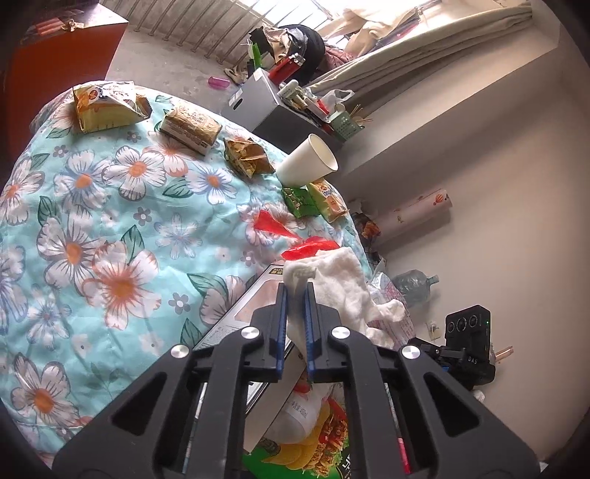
<question>How much extra distance from the camera does the crumpled gold wrapper @ (247,158) have compared with the flat carton @ (240,317)? Answer in inches. Number only.</question>
<answer>4</answer>
<question>Which one is less deep in the scene, the spot at pixel (293,194) or the brown wrapped bar @ (192,127)?</question>
<answer>brown wrapped bar @ (192,127)</answer>
<question>Looking at this photo, what's the depth of the floral quilt @ (111,206)? Answer in inches. Number only.</question>
<answer>6</answer>
<question>How far into the scene is the paper cup @ (308,160), counting from the camera? Answer in inches. Number only.</question>
<answer>13</answer>
